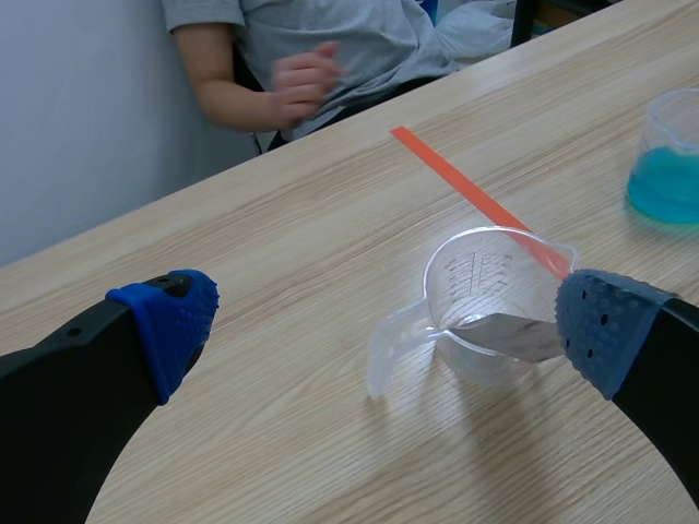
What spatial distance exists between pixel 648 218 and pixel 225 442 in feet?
1.34

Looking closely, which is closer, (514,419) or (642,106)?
(514,419)

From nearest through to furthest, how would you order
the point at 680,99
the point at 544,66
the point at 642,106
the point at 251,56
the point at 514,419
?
the point at 514,419, the point at 680,99, the point at 642,106, the point at 544,66, the point at 251,56

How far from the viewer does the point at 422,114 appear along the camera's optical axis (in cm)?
54.4

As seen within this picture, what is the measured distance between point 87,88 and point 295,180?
43.0 cm

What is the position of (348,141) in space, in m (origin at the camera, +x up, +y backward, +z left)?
(0.159, -0.528, 0.004)

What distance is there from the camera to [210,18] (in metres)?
0.68

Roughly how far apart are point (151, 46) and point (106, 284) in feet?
1.84

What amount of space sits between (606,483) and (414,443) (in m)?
0.12

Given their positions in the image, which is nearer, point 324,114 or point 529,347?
point 529,347

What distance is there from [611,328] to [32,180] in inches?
28.79

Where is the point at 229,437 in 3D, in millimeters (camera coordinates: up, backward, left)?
(-123, -316, 91)

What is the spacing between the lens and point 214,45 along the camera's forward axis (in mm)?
728

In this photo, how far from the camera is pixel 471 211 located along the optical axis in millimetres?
425

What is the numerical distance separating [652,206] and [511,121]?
198 millimetres

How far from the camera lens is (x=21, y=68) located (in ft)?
1.88

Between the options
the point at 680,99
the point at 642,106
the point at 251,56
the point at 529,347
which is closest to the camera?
the point at 529,347

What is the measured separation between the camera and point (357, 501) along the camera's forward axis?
278 mm

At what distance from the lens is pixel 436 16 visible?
2.06m

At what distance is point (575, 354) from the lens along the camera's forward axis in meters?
0.10

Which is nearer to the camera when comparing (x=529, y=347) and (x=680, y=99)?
(x=529, y=347)

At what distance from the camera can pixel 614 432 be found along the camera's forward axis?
281mm

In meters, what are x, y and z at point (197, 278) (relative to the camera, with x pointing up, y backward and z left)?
(-0.002, -0.103, 0.037)
